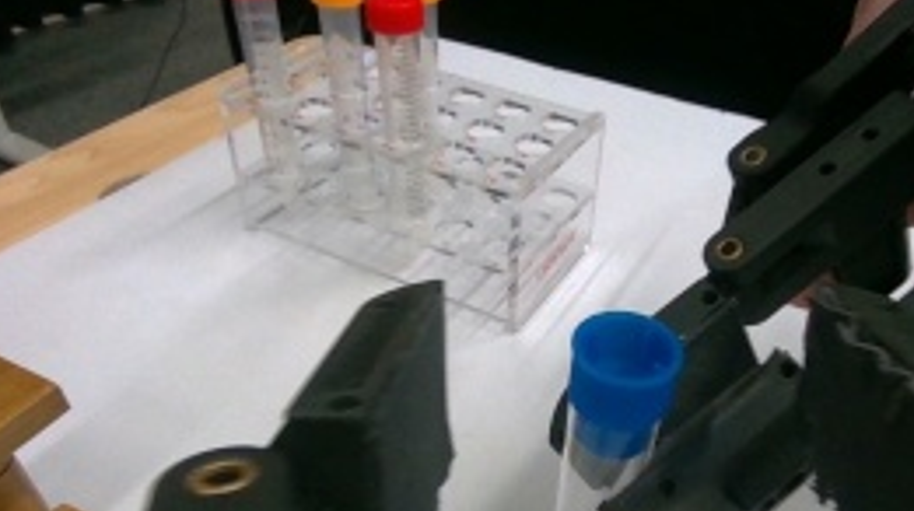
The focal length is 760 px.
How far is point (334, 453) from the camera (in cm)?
7.5
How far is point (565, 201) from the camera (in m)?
0.34
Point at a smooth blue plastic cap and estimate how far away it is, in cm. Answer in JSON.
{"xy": [625, 344], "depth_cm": 12.0}
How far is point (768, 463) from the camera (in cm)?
12.8
